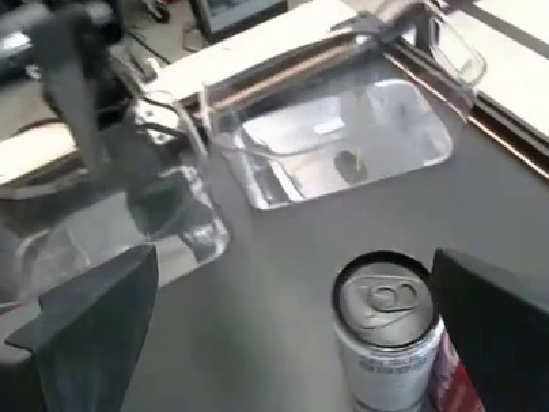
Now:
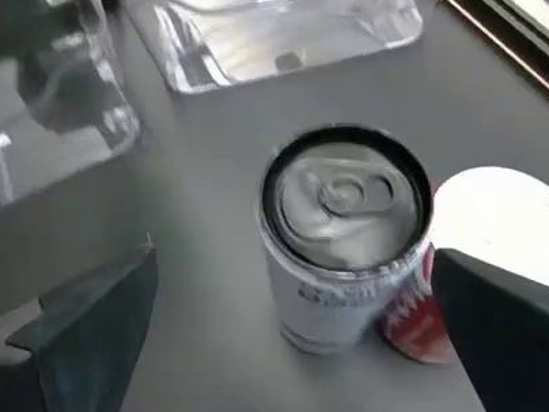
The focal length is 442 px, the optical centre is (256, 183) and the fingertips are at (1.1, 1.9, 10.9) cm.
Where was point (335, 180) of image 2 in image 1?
[378, 288]
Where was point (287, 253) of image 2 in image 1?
[350, 336]
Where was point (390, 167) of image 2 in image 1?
[414, 278]
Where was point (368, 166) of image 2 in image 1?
[399, 279]
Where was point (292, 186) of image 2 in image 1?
[352, 292]
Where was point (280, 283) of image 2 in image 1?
[348, 363]
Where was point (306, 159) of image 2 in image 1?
[360, 274]
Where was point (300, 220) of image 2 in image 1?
[357, 314]
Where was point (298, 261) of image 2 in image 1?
[357, 341]
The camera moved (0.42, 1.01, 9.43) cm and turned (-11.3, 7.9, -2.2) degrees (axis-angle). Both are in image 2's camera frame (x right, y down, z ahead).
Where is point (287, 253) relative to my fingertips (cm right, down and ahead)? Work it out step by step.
In image 1: (350, 336)
Lens distortion: small
Without the rotation = (350, 336) rotated by (11.3, -7.9, 2.2) degrees = (281, 244)
Shift in y = 244 - 253 = -9 px, too small to triangulate
Estimated depth ≈ 13.3 cm
Right of the camera = (x - centre x) * depth / focal length = (287 - 256) * 13.3 / 442 = 0.9 cm
Down from the camera = (y - centre y) * depth / focal length = (253 - 183) * 13.3 / 442 = 2.1 cm
Offset = (right, down, depth) - fingertips = (0.9, 2.1, 13.3) - (1.1, 1.9, 10.9) = (-0.2, 0.2, 2.4) cm
Is that point where the fingertips would close? no
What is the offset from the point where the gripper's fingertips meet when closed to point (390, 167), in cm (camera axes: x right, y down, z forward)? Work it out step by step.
In image 1: (414, 278)
Lens distortion: small
Without the rotation = (414, 278) rotated by (11.3, -7.9, 2.2) degrees = (343, 192)
Shift in x = 343 - 390 = -47 px
Pixels from centre = 343 - 256 = 87 px
Depth = (focal length * move right - pixels from centre * move ahead) / shift = (442 * 0.42 - 87 * 9.43) / (-47) = (185.64 - 820.41) / (-47) = -634.77 / (-47) = 13.5 cm
Right of the camera = (x - centre x) * depth / focal length = (390 - 256) * 13.5 / 442 = 4.1 cm
Down from the camera = (y - centre y) * depth / focal length = (167 - 183) * 13.5 / 442 = -0.5 cm
Offset = (right, down, depth) - fingertips = (4.1, -0.5, 13.5) - (1.1, 1.9, 10.9) = (3.0, -2.4, 2.6) cm
Is that point where the fingertips would close? no
